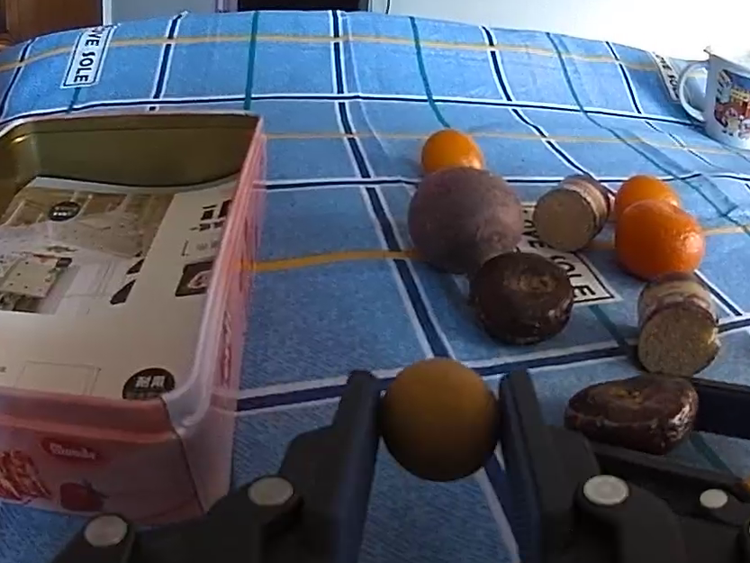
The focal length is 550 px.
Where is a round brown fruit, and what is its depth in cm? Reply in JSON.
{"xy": [441, 421], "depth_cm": 10.6}
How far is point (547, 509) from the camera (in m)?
0.076
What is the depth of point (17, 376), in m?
0.148
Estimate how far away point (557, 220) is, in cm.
27.5
